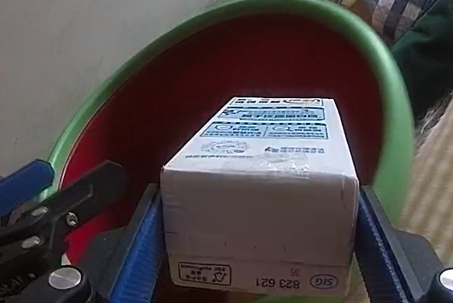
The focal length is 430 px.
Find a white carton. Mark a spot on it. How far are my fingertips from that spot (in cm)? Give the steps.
Where the fingertips would meet: at (262, 210), depth ≈ 12.9 cm
White carton: at (263, 188), depth ≈ 10.8 cm
Forward = object depth − fingertip depth = 10.8 − 12.9 = -2.1 cm
Right of the fingertips ≈ 0.0 cm
Down from the fingertips ≈ -1.2 cm
Straight-line distance = √(forward² + right² + down²) = √((-2.1)² + 0.0² + (-1.2)²) = 2.4 cm
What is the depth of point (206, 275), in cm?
11.3
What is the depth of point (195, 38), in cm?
34.3
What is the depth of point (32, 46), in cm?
137.2
